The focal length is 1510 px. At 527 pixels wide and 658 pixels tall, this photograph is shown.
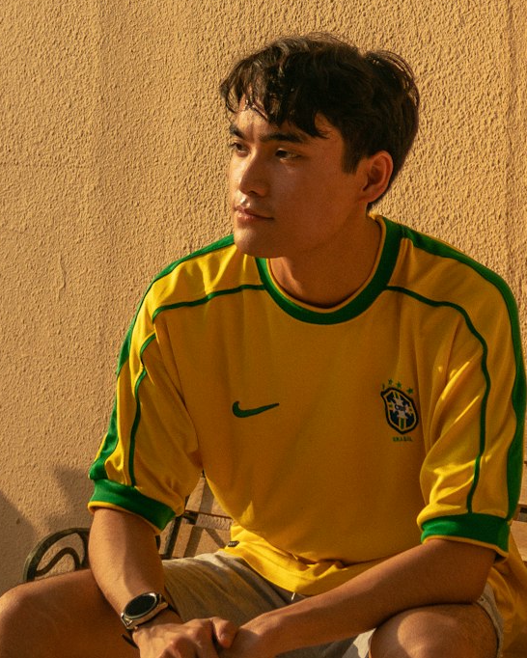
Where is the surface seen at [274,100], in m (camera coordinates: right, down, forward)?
(0.02, -0.40, 2.65)

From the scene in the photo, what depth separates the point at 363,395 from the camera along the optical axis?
8.87ft

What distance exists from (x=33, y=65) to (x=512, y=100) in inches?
56.6

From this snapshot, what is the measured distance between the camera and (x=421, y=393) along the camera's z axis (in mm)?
2667

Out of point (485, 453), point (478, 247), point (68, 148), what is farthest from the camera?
point (68, 148)

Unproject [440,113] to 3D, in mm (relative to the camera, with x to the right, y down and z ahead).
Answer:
(403, -491, 3419)

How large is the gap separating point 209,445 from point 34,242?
1472 mm

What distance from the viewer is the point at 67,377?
4.06m

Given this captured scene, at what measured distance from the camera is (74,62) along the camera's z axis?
13.2 ft

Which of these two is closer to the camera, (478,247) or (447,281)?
(447,281)

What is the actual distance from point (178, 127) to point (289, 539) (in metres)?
1.39

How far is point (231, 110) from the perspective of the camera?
110 inches

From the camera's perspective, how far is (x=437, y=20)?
3.40 m

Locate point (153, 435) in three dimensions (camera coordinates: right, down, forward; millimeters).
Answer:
(-200, 194, 2773)

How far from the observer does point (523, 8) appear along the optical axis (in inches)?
129

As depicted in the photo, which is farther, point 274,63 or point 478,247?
point 478,247

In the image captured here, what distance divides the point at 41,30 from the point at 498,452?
2.10m

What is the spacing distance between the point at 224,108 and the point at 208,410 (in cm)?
114

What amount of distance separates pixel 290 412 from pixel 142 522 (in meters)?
0.33

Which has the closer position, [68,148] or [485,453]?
[485,453]

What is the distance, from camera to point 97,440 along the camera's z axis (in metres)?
3.98

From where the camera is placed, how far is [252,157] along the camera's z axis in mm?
2678

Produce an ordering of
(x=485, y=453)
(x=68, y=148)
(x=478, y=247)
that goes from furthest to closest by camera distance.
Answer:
(x=68, y=148) > (x=478, y=247) > (x=485, y=453)
